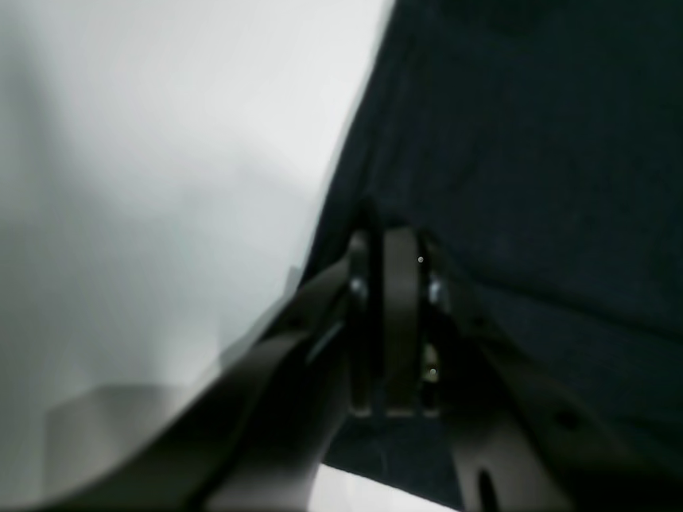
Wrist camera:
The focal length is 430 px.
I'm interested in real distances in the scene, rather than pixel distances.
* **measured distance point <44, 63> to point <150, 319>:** 13 centimeters.
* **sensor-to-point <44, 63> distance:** 20 centimeters.
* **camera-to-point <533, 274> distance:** 18 centimeters.
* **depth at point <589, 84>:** 20 centimeters.
